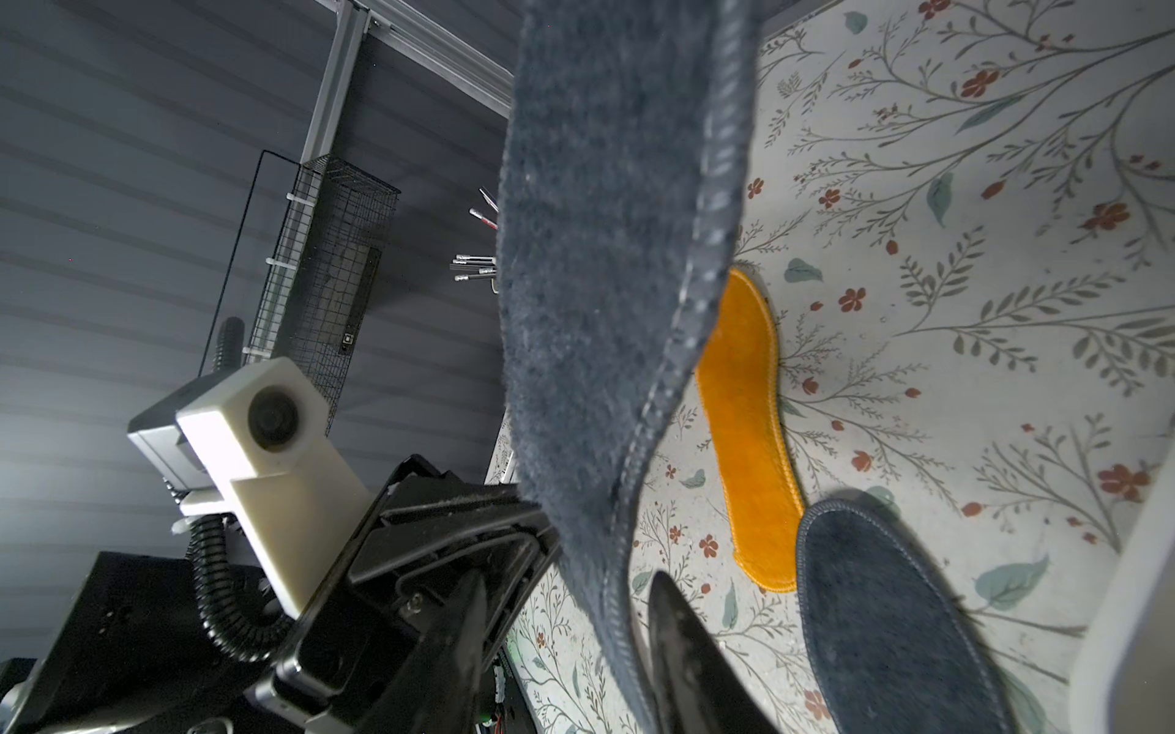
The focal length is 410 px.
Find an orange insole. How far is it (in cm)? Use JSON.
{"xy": [740, 358], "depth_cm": 33.4}
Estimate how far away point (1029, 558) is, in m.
0.188
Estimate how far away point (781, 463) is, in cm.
28.8
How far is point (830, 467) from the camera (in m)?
0.267
